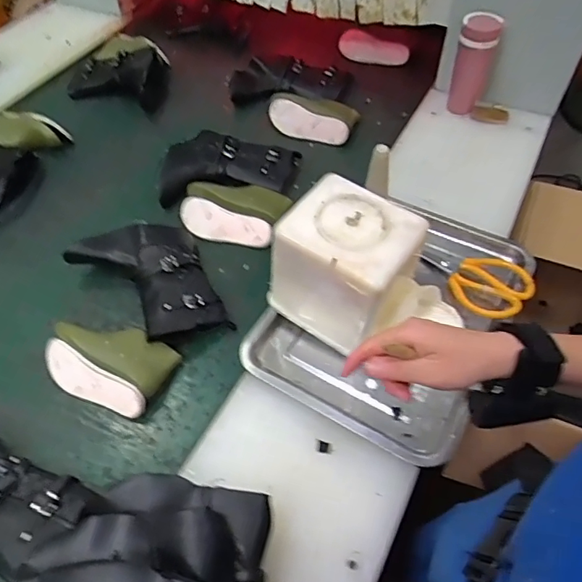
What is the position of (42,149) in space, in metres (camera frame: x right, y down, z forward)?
(-0.524, -0.298, 1.031)

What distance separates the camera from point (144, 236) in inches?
32.05

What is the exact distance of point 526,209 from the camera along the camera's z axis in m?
1.02

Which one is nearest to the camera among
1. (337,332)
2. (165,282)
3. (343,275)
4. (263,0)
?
(343,275)

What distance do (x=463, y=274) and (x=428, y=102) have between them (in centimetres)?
53.6

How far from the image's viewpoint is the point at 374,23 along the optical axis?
1.11 m

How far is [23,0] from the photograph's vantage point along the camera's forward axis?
1443 millimetres

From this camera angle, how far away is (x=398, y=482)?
1.862 ft

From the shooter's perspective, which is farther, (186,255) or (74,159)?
(74,159)

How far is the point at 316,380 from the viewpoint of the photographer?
65.7cm

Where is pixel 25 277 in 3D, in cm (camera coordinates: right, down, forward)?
(-47.6, -2.3, 87.5)

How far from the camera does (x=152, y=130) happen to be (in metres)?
1.11

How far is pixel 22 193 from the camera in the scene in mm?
955

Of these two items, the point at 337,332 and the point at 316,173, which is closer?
the point at 337,332

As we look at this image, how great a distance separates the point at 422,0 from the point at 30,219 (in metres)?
0.91

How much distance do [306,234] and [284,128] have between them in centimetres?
57.3

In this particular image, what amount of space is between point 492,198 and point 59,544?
38.50 inches

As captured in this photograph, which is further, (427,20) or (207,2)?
(207,2)

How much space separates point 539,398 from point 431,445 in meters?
0.20

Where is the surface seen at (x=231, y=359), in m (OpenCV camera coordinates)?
(-0.086, 0.100, 0.723)

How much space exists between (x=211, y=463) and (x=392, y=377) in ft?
0.94

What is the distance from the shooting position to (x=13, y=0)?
1.50 metres

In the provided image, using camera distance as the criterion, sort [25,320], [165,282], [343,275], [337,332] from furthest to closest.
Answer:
[25,320], [165,282], [337,332], [343,275]
